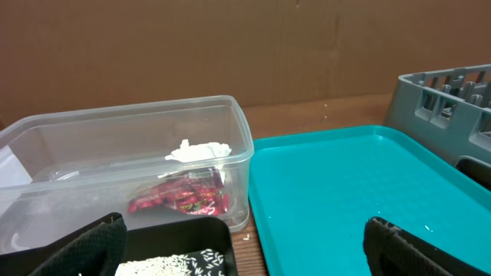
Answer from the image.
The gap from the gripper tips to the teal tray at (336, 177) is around 0.313 m.
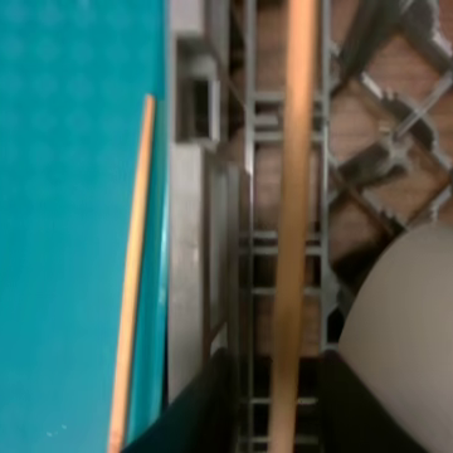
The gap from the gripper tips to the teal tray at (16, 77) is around 0.204 m.
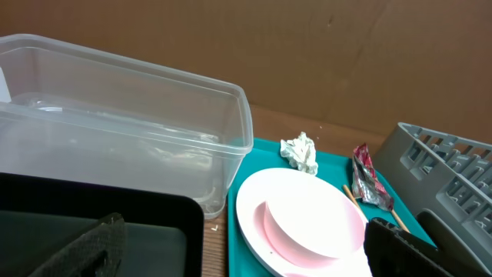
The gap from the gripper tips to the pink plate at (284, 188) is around 0.278 m.
